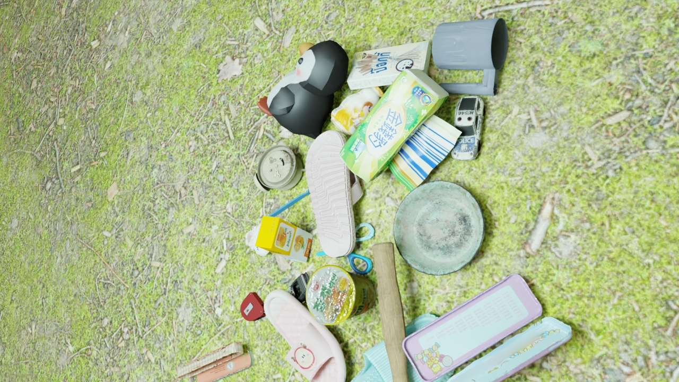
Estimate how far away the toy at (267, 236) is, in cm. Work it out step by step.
Edge pixels: (245, 235), (292, 247)
Physical size ≈ 10.2 cm
Size in the image = √((292 − 245)² + (247 − 235)²) = 49 px
Focal length ≈ 490 px
Distance from the camera = focal length × physical size ÷ size in the image = 490 × 10.2 ÷ 49 = 102.0 cm
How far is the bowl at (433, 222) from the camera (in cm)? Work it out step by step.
Edge pixels: (439, 180), (439, 275)
Physical size ≈ 15.9 cm
Size in the image = 275 − 180 = 95 px
Distance from the camera = focal length × physical size ÷ size in the image = 490 × 15.9 ÷ 95 = 82.0 cm
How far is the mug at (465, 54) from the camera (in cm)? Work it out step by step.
Edge pixels: (469, 20), (469, 94)
Physical size ≈ 12.5 cm
Size in the image = 94 − 20 = 74 px
Distance from the camera = focal length × physical size ÷ size in the image = 490 × 12.5 ÷ 74 = 82.8 cm
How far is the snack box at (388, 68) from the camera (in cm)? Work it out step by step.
Edge pixels: (349, 73), (429, 59)
Physical size ≈ 15.2 cm
Size in the image = √((429 − 349)² + (73 − 59)²) = 81 px
Distance from the camera = focal length × physical size ÷ size in the image = 490 × 15.2 ÷ 81 = 92.0 cm
